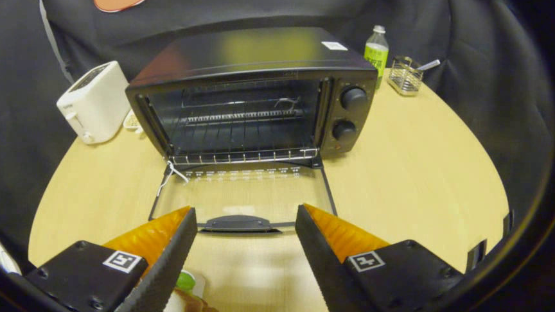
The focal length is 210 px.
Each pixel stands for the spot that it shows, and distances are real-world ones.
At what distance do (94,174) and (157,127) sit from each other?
0.789ft

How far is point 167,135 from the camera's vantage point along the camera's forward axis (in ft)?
0.965

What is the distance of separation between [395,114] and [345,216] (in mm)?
315

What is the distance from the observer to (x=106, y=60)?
1.558 ft

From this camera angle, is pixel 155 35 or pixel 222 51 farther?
pixel 155 35

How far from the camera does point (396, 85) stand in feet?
1.639

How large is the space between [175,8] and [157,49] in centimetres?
17.8

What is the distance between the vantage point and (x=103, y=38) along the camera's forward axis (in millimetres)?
404

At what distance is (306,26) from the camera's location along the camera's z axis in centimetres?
55.8

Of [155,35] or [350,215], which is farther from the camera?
[155,35]

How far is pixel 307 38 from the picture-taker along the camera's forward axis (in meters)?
0.292

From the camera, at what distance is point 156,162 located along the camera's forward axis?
0.347m

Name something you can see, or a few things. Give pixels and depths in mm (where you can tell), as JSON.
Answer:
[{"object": "toaster oven", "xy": [250, 94]}, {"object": "desk", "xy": [410, 178], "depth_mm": 316}, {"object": "wire rack", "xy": [243, 136]}, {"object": "white toaster", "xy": [94, 101], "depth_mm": 293}, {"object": "small wire basket", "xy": [404, 76]}, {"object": "green bottle", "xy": [376, 54], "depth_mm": 406}]

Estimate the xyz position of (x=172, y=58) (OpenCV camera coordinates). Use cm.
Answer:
(-15.9, -17.0, 25.2)

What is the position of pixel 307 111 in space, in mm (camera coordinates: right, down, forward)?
(50, -82, 329)

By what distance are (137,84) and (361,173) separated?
0.372 metres

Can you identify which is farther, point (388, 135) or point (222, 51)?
point (388, 135)

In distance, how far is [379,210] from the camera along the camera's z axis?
283 mm
